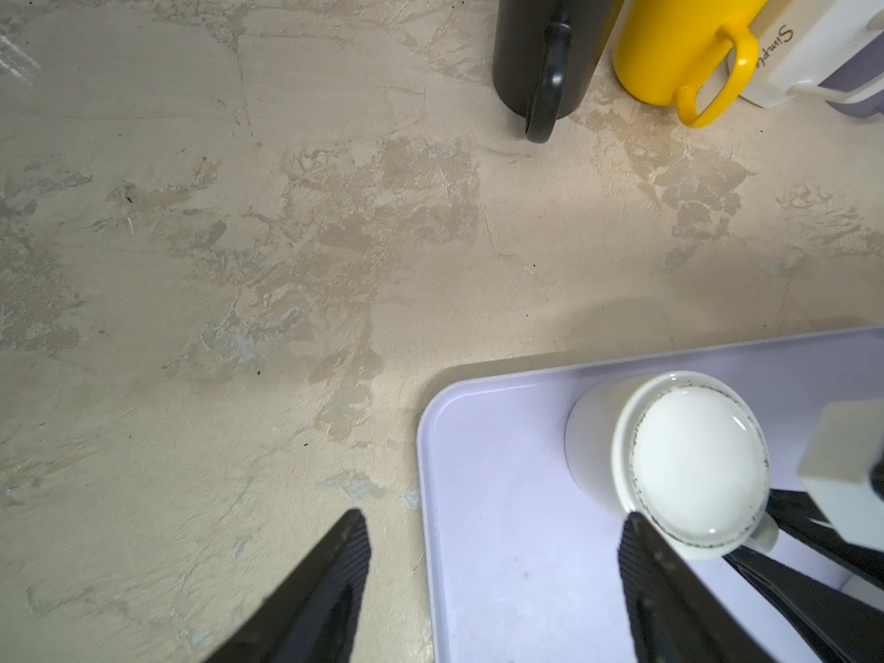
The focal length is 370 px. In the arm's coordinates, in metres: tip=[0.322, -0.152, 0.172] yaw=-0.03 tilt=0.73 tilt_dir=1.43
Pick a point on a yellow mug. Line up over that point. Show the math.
Yellow mug: pixel (679, 35)
Where the gripper would land: (471, 470)
Gap right in the picture ≈ 0.136 m
Gap up in the picture ≈ 0.261 m
Picture right, in the arm's axes = (cos(yaw), sin(yaw)) = (cos(-0.03), sin(-0.03)) = (1.000, -0.030)
Picture up, in the arm's axes = (-sin(yaw), cos(yaw)) = (0.030, 1.000)
Move = gap right × picture right + gap up × picture up = 0.136 × (1.000, -0.030) + 0.261 × (0.030, 1.000) = (0.144, 0.257) m
Target = tip + move = (0.322, -0.152) + (0.144, 0.257) = (0.466, 0.105) m
Length of the move = √(0.144² + 0.257²) = 0.295 m
Lined up before the move (within 0.02 m)? 0.295 ≥ 0.02, so no
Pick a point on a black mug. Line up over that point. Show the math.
Black mug: pixel (553, 35)
Where the gripper would land: (471, 470)
Gap right in the picture ≈ 0.045 m
Gap up in the picture ≈ 0.235 m
Picture right, in the arm's axes = (cos(yaw), sin(yaw)) = (cos(-0.03), sin(-0.03)) = (1.000, -0.030)
Picture up, in the arm's axes = (-sin(yaw), cos(yaw)) = (0.030, 1.000)
Move = gap right × picture right + gap up × picture up = 0.045 × (1.000, -0.030) + 0.235 × (0.030, 1.000) = (0.052, 0.234) m
Target = tip + move = (0.322, -0.152) + (0.052, 0.234) = (0.374, 0.082) m
Length of the move = √(0.052² + 0.234²) = 0.240 m
Lined up before the move (within 0.02 m)? 0.240 ≥ 0.02, so no
